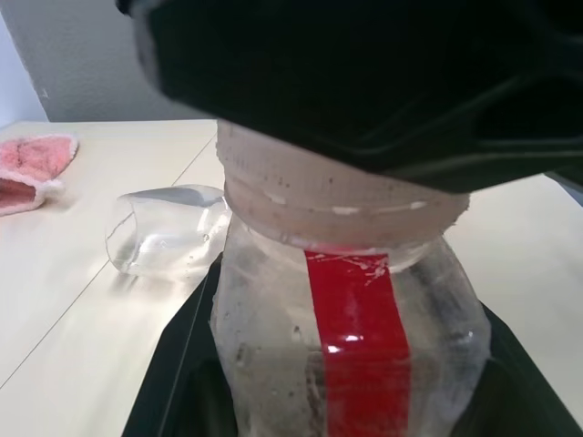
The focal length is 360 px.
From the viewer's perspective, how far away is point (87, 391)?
20.3cm

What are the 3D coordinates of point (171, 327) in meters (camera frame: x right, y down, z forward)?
(-0.022, 0.020, 0.065)

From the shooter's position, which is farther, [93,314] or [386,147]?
[93,314]

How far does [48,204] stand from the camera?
395mm

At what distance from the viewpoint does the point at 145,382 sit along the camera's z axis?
56mm

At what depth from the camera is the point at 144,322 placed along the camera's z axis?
0.803ft

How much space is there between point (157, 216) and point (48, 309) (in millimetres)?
102

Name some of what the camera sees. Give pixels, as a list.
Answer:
- wine glass [169, 229]
- bottle [351, 345]

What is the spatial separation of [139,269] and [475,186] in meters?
0.274

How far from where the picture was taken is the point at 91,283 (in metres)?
0.280

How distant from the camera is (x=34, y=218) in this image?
1.214 ft

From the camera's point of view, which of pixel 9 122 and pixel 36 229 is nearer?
pixel 36 229

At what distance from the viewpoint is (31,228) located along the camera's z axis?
1.163 ft

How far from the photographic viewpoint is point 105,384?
206mm

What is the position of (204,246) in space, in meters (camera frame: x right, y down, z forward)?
(-0.068, 0.020, 0.273)

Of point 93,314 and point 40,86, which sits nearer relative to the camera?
point 93,314

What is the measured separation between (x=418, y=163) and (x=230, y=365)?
44 mm
